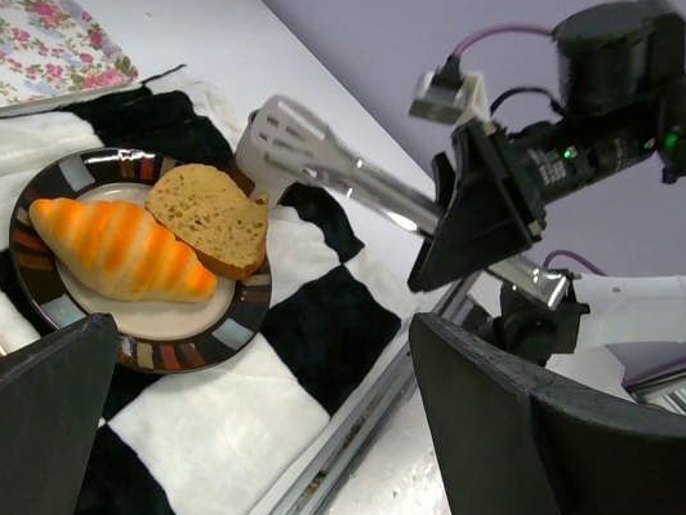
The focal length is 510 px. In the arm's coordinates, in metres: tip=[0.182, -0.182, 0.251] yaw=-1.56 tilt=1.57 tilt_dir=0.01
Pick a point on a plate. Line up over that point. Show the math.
Plate: pixel (166, 337)
Spot straight below the gripper: (86, 504)
Gap right in the picture ≈ 0.032 m
Gap up in the picture ≈ 0.129 m
Picture right, in the arm's axes = (cos(yaw), sin(yaw)) = (cos(-1.56), sin(-1.56)) = (0.011, -1.000)
Picture up, in the arm's axes = (-sin(yaw), cos(yaw)) = (1.000, 0.011)
Move = gap right × picture right + gap up × picture up = 0.032 × (0.011, -1.000) + 0.129 × (1.000, 0.011) = (0.129, -0.031) m
Target = tip + move = (0.182, -0.182) + (0.129, -0.031) = (0.311, -0.213) m
Length of the move = √(0.129² + (-0.031)²) = 0.133 m
Lined up already (within 0.02 m)? 0.133 ≥ 0.02, so no
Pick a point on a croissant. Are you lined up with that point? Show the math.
Croissant: pixel (127, 257)
Spot straight below the gripper: (86, 504)
Gap right in the picture ≈ -0.017 m, after correcting for the viewing angle (in raw pixels, the point is right of the landing spot)
Gap up in the picture ≈ 0.159 m
Picture right, in the arm's axes = (cos(yaw), sin(yaw)) = (cos(-1.56), sin(-1.56)) = (0.011, -1.000)
Picture up, in the arm's axes = (-sin(yaw), cos(yaw)) = (1.000, 0.011)
Move = gap right × picture right + gap up × picture up = -0.017 × (0.011, -1.000) + 0.159 × (1.000, 0.011) = (0.159, 0.019) m
Target = tip + move = (0.182, -0.182) + (0.159, 0.019) = (0.341, -0.163) m
Length of the move = √(0.159² + 0.019²) = 0.160 m
Lined up (within 0.02 m)? 0.160 ≥ 0.02, so no
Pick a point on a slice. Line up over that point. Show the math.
Slice: pixel (195, 199)
Spot straight below the gripper: (86, 504)
Gap right in the picture ≈ 0.030 m
Gap up in the picture ≈ 0.257 m
Picture right, in the arm's axes = (cos(yaw), sin(yaw)) = (cos(-1.56), sin(-1.56)) = (0.011, -1.000)
Picture up, in the arm's axes = (-sin(yaw), cos(yaw)) = (1.000, 0.011)
Move = gap right × picture right + gap up × picture up = 0.030 × (0.011, -1.000) + 0.257 × (1.000, 0.011) = (0.257, -0.027) m
Target = tip + move = (0.182, -0.182) + (0.257, -0.027) = (0.439, -0.209) m
Length of the move = √(0.257² + (-0.027)²) = 0.258 m
Lined up already (within 0.02 m)? 0.258 ≥ 0.02, so no
